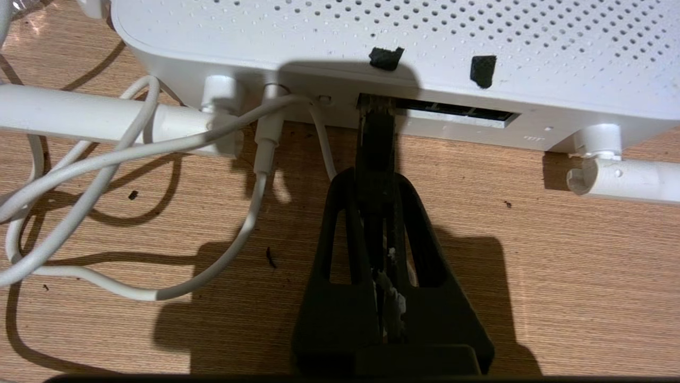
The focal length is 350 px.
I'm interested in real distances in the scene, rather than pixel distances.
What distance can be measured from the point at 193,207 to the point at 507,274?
4.57 inches

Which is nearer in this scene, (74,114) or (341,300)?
(341,300)

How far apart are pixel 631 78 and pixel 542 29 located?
0.03 metres

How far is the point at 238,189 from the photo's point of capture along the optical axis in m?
0.13

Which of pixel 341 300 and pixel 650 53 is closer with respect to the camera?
pixel 341 300

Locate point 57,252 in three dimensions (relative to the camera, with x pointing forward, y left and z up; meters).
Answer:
(0.118, 0.097, -0.019)

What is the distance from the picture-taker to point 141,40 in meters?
0.10

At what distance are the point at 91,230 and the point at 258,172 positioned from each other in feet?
0.22

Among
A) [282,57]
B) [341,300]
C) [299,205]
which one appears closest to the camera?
[341,300]

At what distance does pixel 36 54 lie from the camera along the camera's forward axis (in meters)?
0.14

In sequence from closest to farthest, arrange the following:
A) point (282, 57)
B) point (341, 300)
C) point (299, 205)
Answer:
1. point (341, 300)
2. point (282, 57)
3. point (299, 205)

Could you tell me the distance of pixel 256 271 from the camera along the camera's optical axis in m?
0.12

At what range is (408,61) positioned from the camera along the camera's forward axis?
10.6cm

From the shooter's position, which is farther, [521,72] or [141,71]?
[141,71]

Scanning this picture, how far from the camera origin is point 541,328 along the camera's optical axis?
120 millimetres

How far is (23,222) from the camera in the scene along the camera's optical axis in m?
0.12

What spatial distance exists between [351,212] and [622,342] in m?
0.11

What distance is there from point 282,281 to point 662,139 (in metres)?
0.17

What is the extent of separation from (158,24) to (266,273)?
8.5 centimetres

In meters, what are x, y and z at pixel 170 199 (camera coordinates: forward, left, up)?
(0.125, 0.061, -0.001)

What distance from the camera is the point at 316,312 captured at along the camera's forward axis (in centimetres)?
7.8

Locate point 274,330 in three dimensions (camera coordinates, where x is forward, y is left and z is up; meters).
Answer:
(0.115, 0.022, -0.045)

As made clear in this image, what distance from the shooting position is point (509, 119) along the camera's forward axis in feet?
0.40
